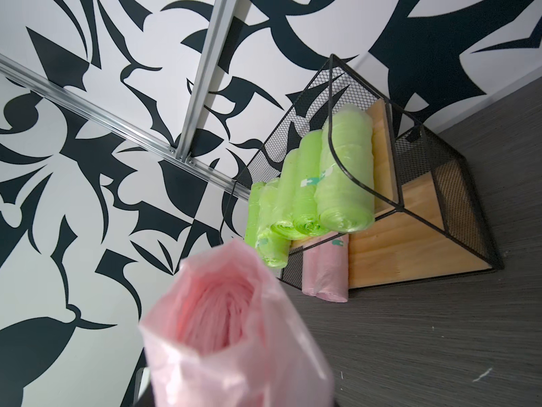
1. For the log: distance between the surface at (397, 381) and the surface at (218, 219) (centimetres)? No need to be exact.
53 centimetres
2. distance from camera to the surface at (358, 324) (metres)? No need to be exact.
0.41 metres
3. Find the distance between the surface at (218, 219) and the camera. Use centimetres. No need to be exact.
70 centimetres
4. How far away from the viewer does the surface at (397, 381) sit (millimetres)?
324 millimetres
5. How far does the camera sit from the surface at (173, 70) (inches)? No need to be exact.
18 inches
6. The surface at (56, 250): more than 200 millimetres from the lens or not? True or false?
true
